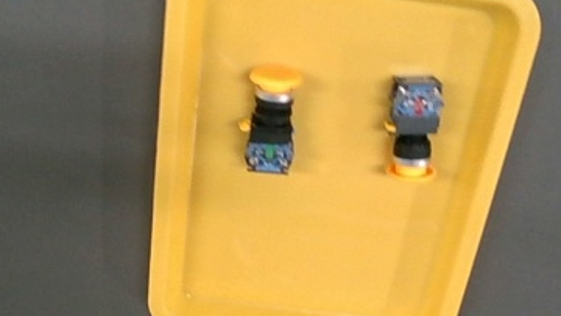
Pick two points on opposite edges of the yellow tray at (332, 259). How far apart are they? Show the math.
True size ≈ 26.5 cm
Opposite edges: (158, 134), (496, 179)
Apparent size = √((496 - 158)² + (179 - 134)²) = 341 px
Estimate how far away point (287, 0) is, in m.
0.449
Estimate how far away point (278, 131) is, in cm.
45.6
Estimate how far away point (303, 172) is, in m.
0.501
